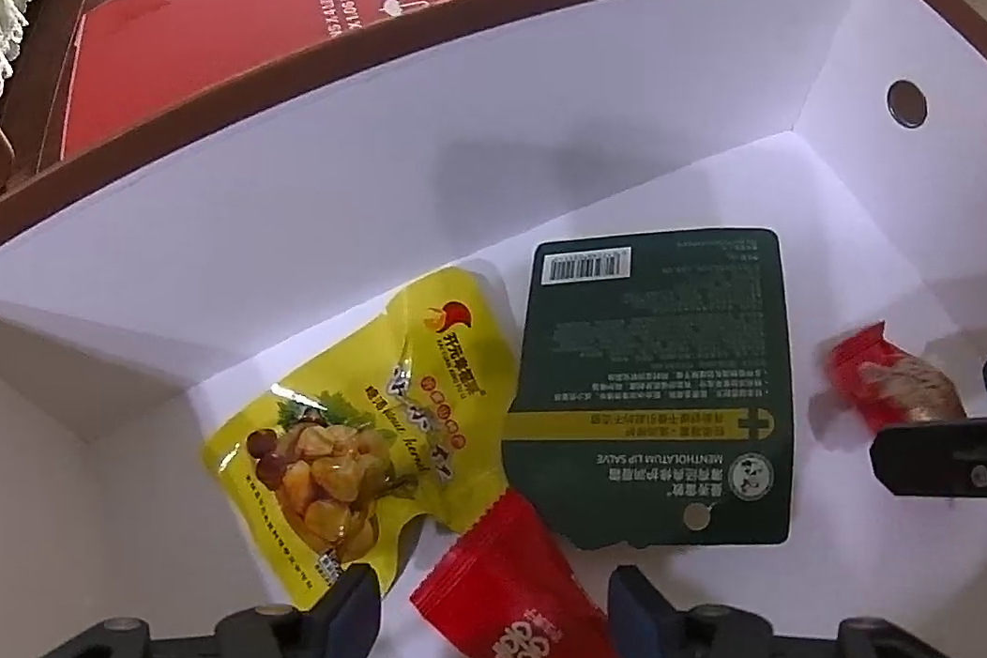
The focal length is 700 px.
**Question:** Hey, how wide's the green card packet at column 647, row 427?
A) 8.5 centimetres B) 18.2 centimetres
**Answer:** A)

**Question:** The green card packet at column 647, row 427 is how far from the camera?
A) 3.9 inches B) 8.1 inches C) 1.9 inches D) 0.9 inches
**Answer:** B)

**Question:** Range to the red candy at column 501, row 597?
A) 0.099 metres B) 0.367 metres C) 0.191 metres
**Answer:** C)

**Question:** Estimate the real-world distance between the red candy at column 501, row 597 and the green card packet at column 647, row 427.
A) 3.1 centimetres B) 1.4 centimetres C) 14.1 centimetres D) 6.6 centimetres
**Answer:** D)

